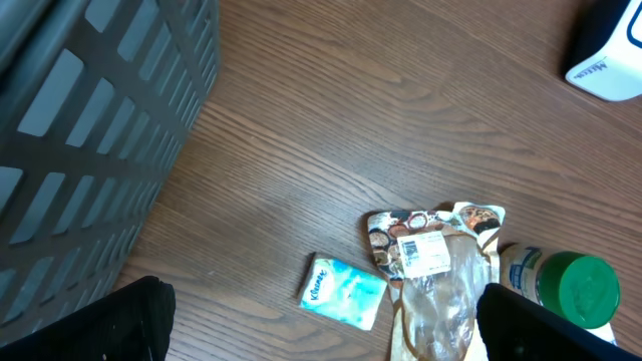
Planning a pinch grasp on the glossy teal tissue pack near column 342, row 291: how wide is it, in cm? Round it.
5 centimeters

